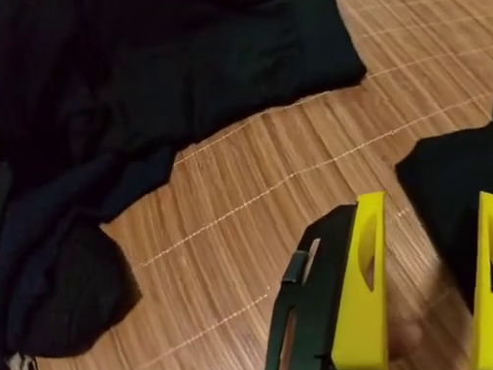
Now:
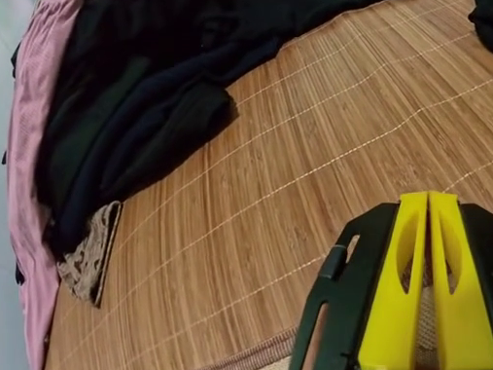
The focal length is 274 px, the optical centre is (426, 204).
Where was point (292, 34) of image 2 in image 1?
[188, 141]
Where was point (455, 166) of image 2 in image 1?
out of view
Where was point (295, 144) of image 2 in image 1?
[241, 369]
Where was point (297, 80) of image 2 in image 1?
[209, 249]
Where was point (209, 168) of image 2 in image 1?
out of view
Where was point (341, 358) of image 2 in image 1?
on the gripper
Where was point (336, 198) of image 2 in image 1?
out of view
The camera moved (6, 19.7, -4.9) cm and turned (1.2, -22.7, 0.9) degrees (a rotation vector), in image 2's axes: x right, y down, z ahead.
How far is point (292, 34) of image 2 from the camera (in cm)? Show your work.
Match in image 1: (188, 141)
Lens distortion: too large to triangulate
Depth by eye ~ 33.1 cm
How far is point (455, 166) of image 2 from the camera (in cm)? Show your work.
Match in image 1: out of view, so can't triangulate
Depth by eye ~ 22.3 cm
